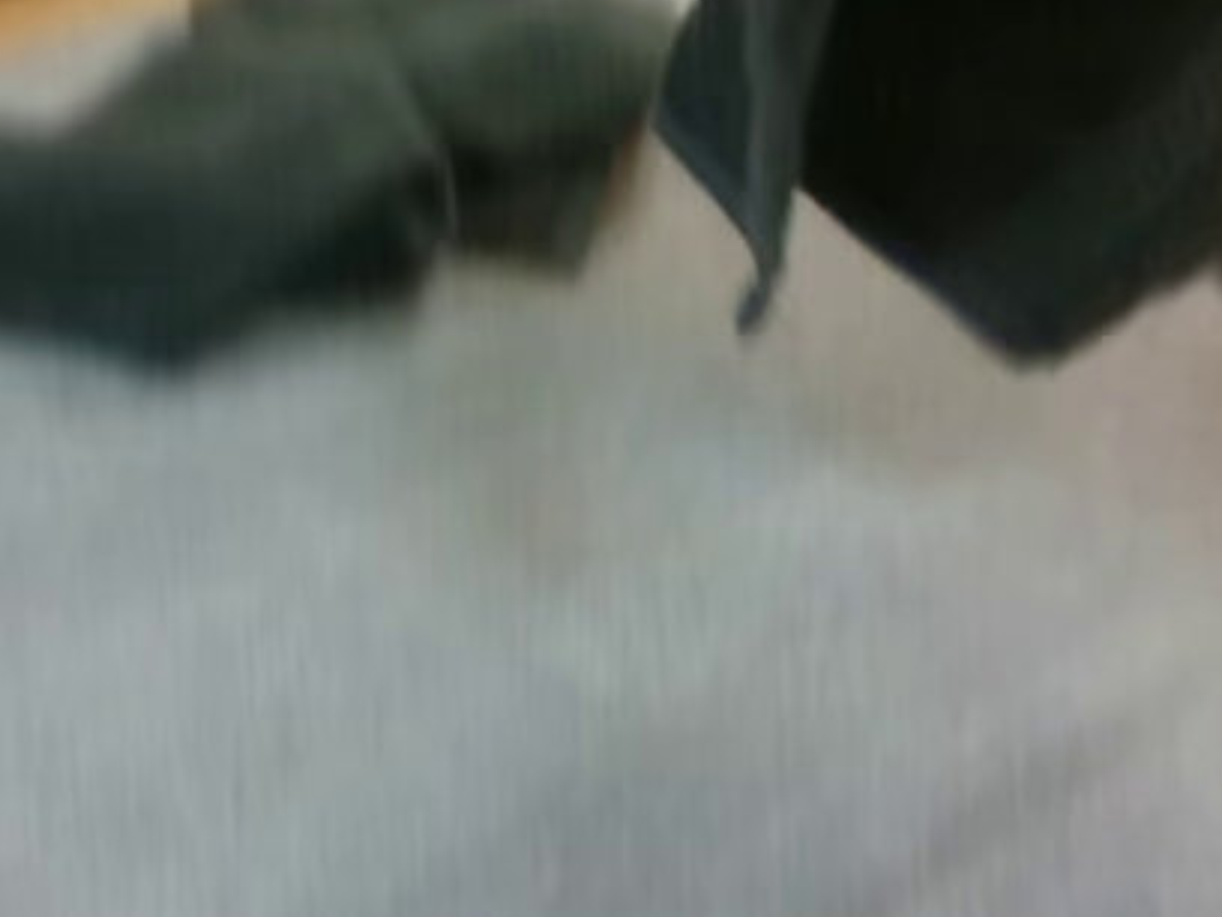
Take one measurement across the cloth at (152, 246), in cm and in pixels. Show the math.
Physical size ≈ 8.1 cm
Opposite edges: (114, 92), (181, 359)
Size in pixels = √((181 − 114)² + (359 − 92)²) = 275 px
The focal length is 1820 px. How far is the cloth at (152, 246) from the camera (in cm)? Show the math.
Depth = focal length × physical size / size in pixels = 1820 × 8.1 / 275 = 53.6 cm
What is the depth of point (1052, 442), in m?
0.56
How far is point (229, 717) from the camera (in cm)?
44.6
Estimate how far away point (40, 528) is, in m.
0.47
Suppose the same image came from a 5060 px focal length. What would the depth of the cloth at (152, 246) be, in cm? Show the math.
Depth = focal length × physical size / size in pixels = 5060 × 8.1 / 275 = 149.0 cm
